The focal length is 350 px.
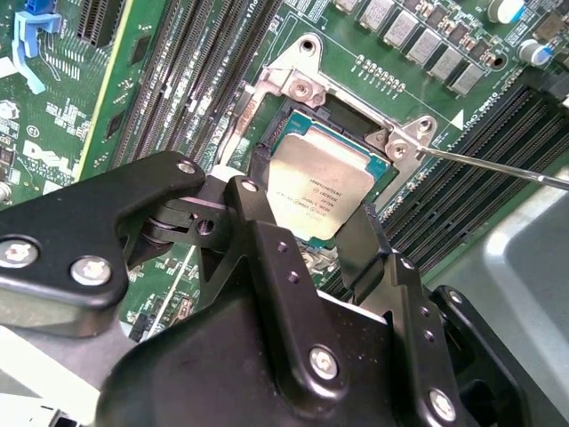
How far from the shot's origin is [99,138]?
121 millimetres

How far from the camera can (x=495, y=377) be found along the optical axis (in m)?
0.09

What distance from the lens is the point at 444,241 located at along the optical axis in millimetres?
170

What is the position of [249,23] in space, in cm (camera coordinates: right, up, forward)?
(-1.2, 6.5, 12.1)

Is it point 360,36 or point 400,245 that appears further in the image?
point 400,245

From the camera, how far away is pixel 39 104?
0.14 metres

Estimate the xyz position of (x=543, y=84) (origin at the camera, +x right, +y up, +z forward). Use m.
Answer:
(0.088, 0.043, 0.117)

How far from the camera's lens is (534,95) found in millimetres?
130

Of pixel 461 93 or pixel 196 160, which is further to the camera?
pixel 196 160

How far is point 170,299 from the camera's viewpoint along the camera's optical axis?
0.667 ft

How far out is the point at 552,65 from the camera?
0.398 ft

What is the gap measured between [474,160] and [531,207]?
6.7cm

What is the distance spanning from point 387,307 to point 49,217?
8.8 centimetres

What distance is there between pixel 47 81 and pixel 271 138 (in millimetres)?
90

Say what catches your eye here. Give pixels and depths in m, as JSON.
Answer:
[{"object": "cpu", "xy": [320, 182], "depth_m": 0.147}]

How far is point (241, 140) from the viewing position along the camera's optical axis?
0.476ft

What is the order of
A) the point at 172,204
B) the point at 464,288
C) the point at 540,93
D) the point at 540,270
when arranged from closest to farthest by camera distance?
the point at 172,204, the point at 540,93, the point at 540,270, the point at 464,288
